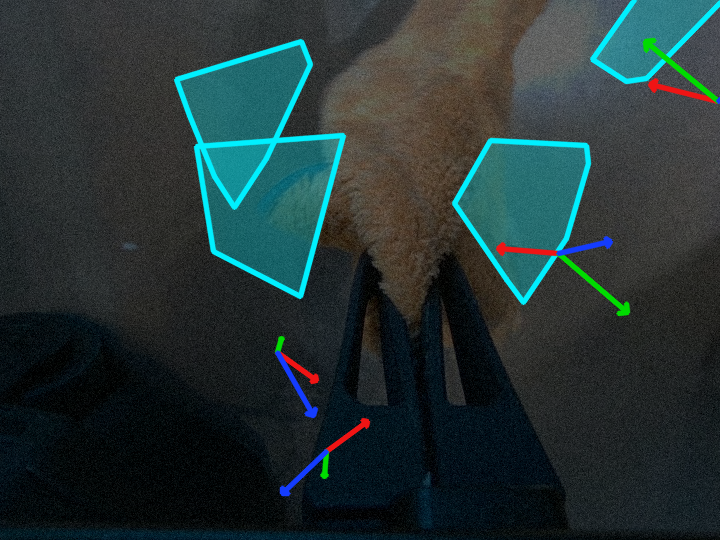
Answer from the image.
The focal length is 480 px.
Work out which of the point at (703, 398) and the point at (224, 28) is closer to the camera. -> the point at (224, 28)
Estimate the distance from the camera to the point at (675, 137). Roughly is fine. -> ~377 millimeters
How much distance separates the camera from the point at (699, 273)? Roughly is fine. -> ~427 millimeters
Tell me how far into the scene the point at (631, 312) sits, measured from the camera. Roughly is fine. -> ~449 millimeters
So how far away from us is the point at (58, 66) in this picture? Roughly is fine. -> ~391 millimeters
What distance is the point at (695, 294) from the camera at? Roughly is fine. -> ~436 millimeters
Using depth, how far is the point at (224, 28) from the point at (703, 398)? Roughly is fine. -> ~566 millimeters
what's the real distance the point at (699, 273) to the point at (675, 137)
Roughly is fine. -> ~131 millimeters
